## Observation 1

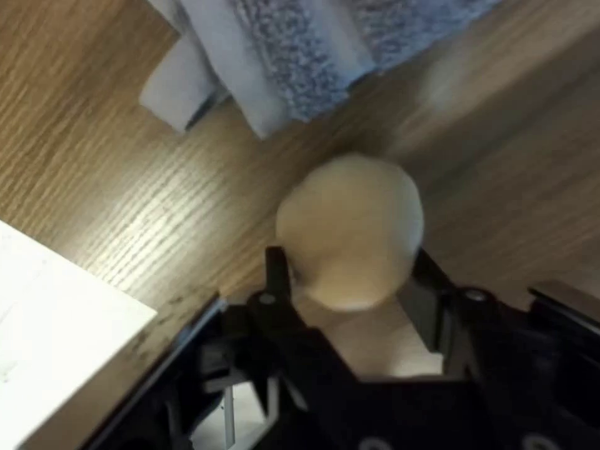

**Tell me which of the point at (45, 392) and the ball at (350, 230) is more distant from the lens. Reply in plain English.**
The point at (45, 392).

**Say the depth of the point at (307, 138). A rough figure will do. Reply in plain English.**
The point at (307, 138) sits about 16 cm away.

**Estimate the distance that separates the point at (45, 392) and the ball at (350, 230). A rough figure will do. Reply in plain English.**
Estimated: 171 cm.

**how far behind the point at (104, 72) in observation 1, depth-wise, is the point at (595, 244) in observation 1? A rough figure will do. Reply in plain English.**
by 4 cm

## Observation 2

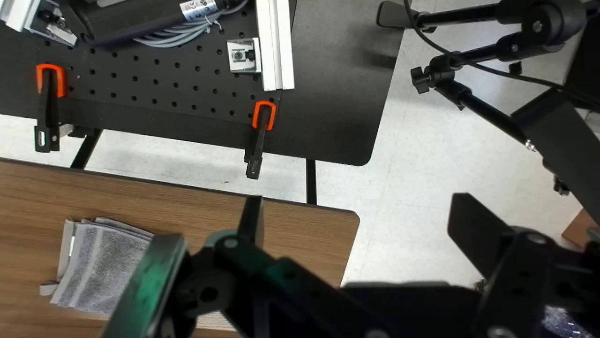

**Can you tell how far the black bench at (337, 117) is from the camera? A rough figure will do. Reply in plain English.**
53 cm, roughly.

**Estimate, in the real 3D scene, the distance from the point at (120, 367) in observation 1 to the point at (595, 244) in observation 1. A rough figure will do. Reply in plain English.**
Close to 18 cm.

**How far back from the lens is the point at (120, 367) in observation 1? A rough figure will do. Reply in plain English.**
Roughly 10 cm.

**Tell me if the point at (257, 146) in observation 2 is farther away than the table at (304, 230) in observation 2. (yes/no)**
No

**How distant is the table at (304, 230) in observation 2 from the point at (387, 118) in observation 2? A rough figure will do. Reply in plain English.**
They're about 79 cm apart.

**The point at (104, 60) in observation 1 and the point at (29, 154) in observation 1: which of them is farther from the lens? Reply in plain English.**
That would be the point at (29, 154) in observation 1.

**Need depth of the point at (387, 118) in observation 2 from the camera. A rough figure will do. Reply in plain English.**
Roughly 127 cm.

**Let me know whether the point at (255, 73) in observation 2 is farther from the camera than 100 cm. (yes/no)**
No

